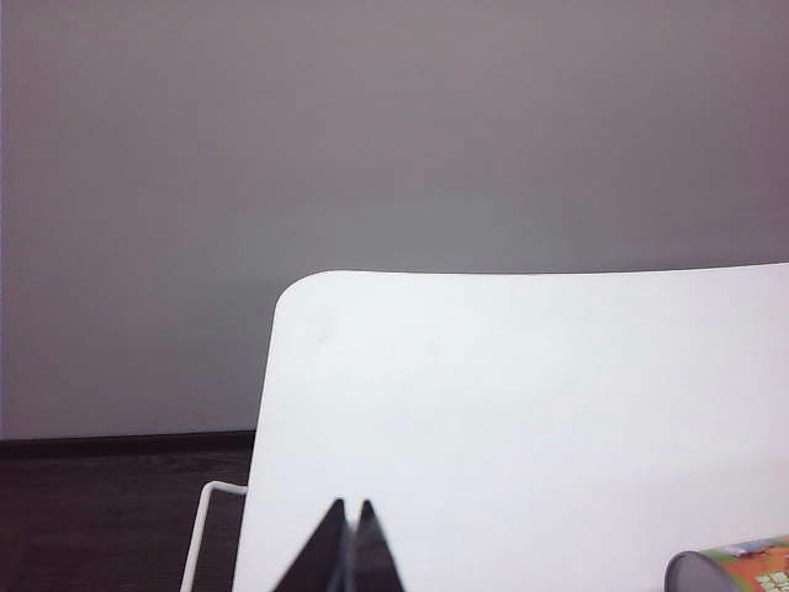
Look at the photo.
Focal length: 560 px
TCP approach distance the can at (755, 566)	89 mm.
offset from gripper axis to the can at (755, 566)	Right: 157 mm, then down: 136 mm.
